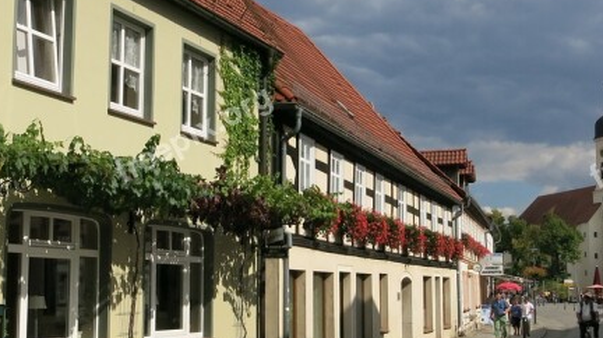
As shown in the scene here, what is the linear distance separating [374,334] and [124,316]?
38.7ft

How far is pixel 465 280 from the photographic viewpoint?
37440mm

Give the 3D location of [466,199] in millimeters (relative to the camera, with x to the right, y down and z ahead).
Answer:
(6350, 1163, 36469)

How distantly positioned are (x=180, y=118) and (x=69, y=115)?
112 inches

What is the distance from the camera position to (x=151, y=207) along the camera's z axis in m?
11.5

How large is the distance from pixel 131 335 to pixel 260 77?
19.2 feet

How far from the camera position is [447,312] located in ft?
106

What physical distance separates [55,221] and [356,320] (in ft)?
40.1

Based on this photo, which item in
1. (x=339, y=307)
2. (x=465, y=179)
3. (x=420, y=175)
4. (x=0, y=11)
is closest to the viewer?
(x=0, y=11)

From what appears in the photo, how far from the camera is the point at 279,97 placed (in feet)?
56.5

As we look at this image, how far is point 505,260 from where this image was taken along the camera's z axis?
3991 cm

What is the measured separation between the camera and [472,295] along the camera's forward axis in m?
40.5

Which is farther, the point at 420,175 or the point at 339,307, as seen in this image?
the point at 420,175

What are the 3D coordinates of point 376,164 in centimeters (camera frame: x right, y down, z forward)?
(187, -12, 2367)

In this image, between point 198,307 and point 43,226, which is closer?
point 43,226

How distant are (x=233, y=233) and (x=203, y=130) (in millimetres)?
1789

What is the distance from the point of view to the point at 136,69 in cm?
1307

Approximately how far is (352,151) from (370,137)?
260 centimetres

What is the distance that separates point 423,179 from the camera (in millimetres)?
27851

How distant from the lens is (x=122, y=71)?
1272 centimetres

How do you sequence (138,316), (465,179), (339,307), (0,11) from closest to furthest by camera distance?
1. (0,11)
2. (138,316)
3. (339,307)
4. (465,179)

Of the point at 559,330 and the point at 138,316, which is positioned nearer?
the point at 138,316

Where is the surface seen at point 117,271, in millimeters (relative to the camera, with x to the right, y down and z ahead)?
(-2449, 1371, 12239)
